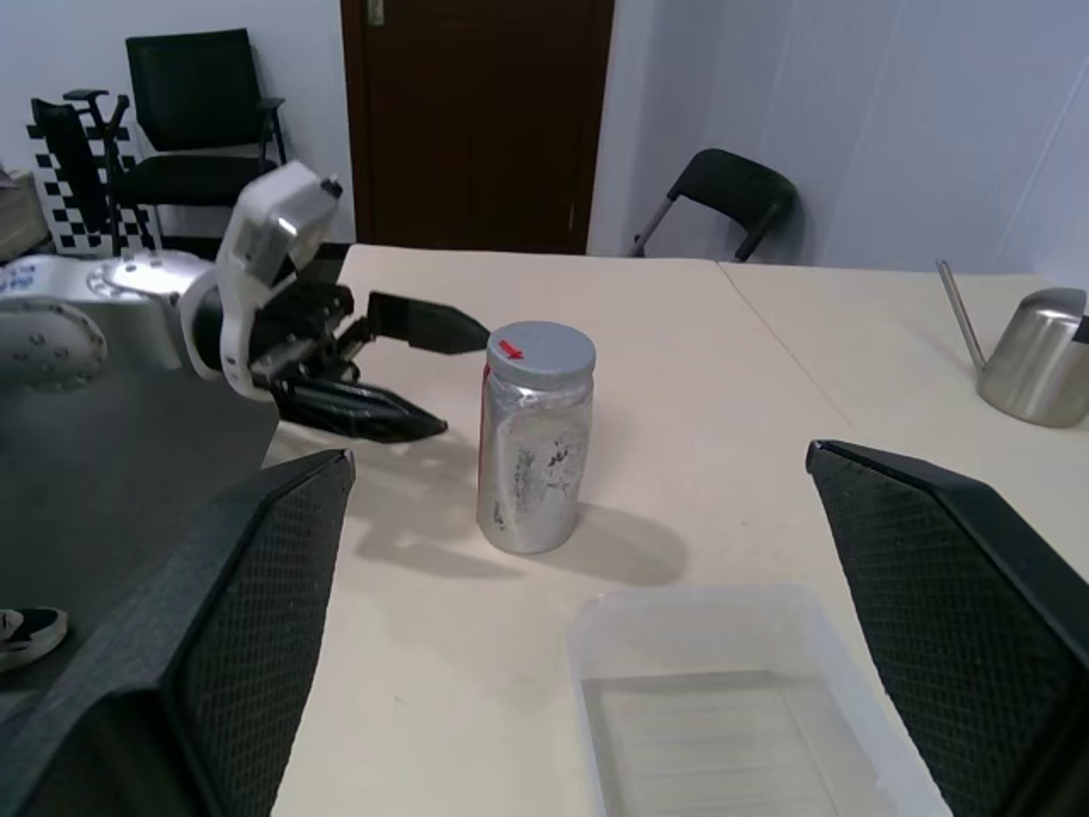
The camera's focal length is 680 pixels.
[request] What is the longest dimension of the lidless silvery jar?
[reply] approximately 0.120 m
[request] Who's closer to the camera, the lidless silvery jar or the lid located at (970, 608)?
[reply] the lid
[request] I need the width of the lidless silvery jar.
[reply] approximately 0.051 m
